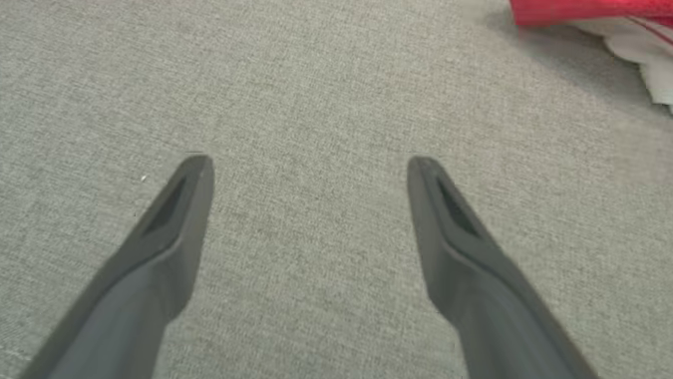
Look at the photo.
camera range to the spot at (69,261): 6.2 in.
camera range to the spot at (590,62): 10.7 in.
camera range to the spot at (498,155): 8.5 in.
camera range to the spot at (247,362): 6.2 in.
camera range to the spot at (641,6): 8.9 in.
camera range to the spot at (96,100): 7.5 in.
